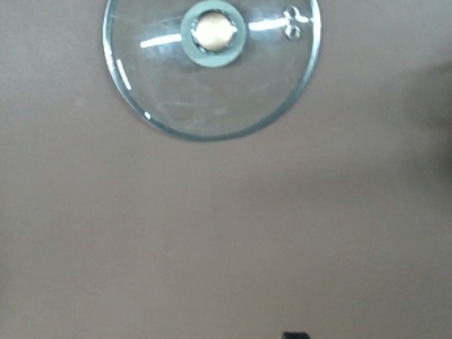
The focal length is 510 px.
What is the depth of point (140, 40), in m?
0.584
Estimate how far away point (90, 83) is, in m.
0.597
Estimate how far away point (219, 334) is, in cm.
65.1
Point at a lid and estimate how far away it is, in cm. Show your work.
Location: (214, 16)
Edge pixels: (103, 31), (319, 31)
Size in the image = 319 − 103 = 216 px
Physical size ≈ 24.4 cm
Depth = focal length × physical size / size in the image = 510 × 24.4 / 216 = 57.6 cm
